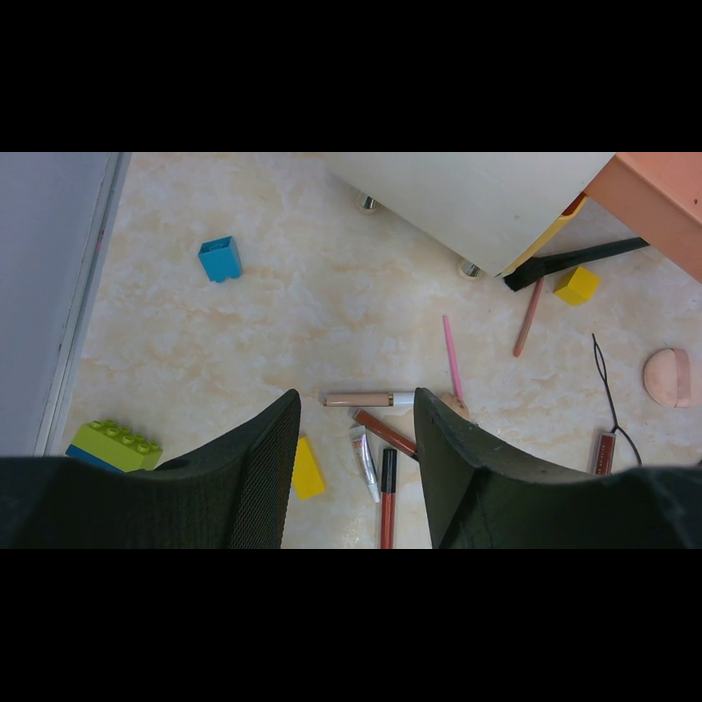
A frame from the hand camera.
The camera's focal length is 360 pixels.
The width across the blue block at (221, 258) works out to 35 mm.
